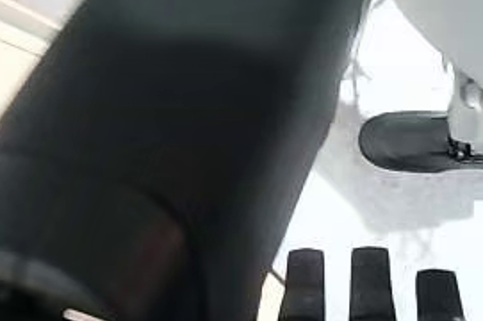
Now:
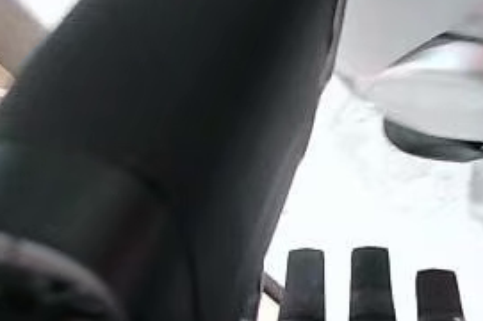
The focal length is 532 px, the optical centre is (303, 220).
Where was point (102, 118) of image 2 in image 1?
on the gripper
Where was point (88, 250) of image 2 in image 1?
on the gripper
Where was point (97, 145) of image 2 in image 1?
on the gripper
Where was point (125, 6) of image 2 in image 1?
on the gripper
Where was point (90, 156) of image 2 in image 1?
on the gripper
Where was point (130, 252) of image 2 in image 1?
on the gripper
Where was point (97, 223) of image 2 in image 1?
on the gripper
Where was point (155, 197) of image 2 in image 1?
on the gripper
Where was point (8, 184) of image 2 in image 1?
on the gripper
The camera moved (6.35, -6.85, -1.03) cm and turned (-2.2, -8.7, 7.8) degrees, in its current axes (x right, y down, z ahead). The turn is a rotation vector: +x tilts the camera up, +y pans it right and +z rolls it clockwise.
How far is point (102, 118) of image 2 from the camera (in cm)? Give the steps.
In image 1: it moves with the camera, so can't triangulate
Estimated depth ≈ 5.2 cm
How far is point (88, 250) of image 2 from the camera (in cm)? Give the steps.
In image 1: it moves with the camera, so can't triangulate
Estimated depth ≈ 4.7 cm
